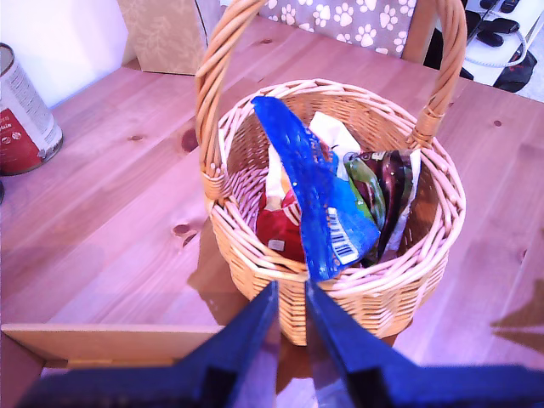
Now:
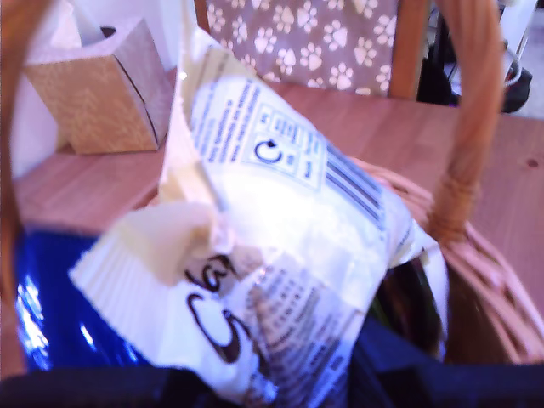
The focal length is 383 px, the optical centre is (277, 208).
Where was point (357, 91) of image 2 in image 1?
[377, 49]
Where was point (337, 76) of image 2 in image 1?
[363, 34]
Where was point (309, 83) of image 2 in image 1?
[338, 37]
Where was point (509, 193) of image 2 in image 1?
[474, 141]
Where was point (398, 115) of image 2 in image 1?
[406, 74]
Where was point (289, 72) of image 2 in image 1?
[322, 25]
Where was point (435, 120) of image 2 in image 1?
[434, 82]
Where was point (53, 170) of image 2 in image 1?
[123, 80]
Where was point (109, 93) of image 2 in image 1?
[181, 23]
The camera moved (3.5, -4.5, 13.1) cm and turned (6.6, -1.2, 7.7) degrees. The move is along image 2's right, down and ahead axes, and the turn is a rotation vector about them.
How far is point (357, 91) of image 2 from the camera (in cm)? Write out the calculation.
In image 1: (377, 49)
Lens distortion: small
Corrected for the turn = (377, 49) rotated by (-6.6, 1.2, -7.7) degrees = (363, 86)
Parallax in x = 363 − 357 = 6 px, too small to triangulate
Depth by eye ≈ 49.3 cm
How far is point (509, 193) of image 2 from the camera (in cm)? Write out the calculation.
In image 1: (474, 141)
Lens distortion: small
Corrected for the turn = (474, 141) rotated by (-6.6, 1.2, -7.7) degrees = (473, 159)
Parallax in x = 473 − 509 = -36 px
Pixels from centre = 473 − 277 = 196 px
Depth = (focal length × move right − pixels from centre × move ahead) ÷ parallax = (383 × 3.5 − 196 × 13.1) ÷ (-36) = (1340.5 − 2567.6) ÷ (-36) = -1227.1 ÷ (-36) = 34.1 cm
